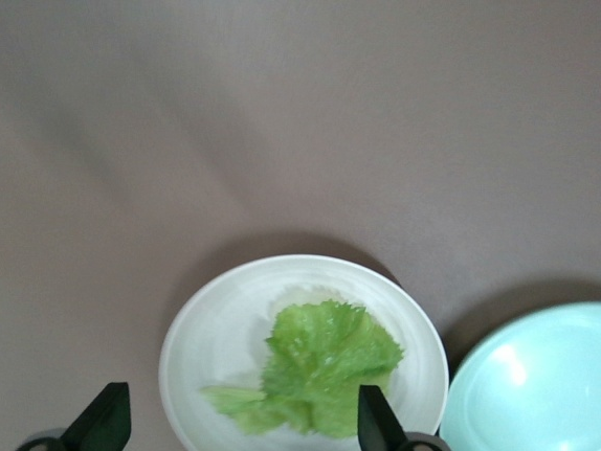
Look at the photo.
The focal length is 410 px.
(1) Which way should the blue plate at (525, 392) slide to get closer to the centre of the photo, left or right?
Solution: left
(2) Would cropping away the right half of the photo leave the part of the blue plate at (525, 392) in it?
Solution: no
